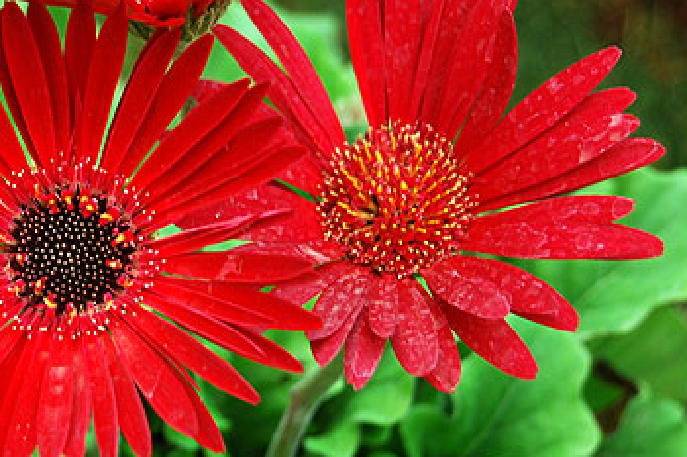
How wide does the hand have to open to take the black flower center?
A) 1 cm
B) 2 cm
B
Would the narrow red ray petal located at (562, 232) go between two walls 2 cm apart?
A) No
B) Yes
B
What is the true length of the narrow red ray petal located at (562, 232), not its size in pixels? Roughly is fine.
3 cm
Which is at a greater distance from the camera, the black flower center or the green leaf located at (646, 277)?
A) the green leaf
B) the black flower center
A
